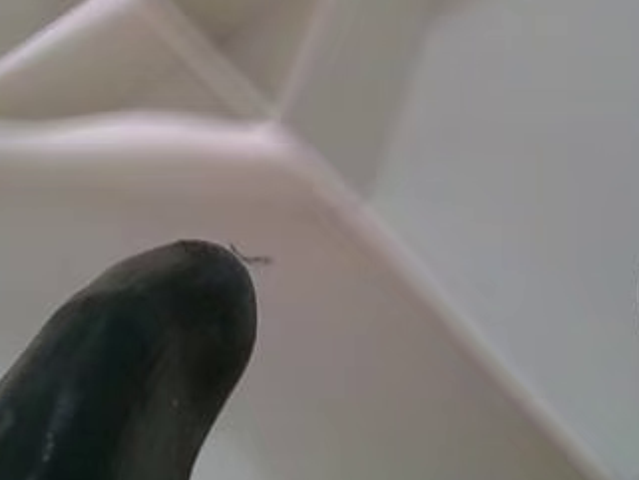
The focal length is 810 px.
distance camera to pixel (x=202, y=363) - 9 centimetres
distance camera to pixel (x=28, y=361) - 7 centimetres
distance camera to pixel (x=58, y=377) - 7 centimetres
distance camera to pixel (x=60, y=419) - 6 centimetres
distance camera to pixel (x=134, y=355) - 7 centimetres
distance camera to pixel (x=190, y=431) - 8 centimetres
